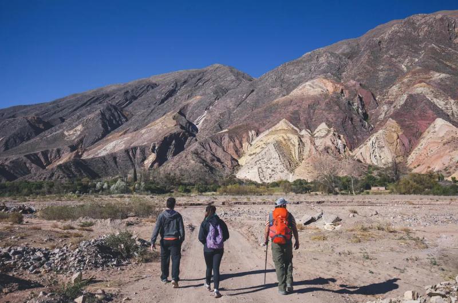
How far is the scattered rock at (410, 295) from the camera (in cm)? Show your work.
Edge pixels: (403, 295), (417, 295)
Actual size ~ 25.4 cm
Apparent size = 417 - 403 = 14 px
Focal length ~ 320 px
Distance from the camera = focal length * actual size / apparent size = 320 * 25.4 / 14 = 580.6 cm
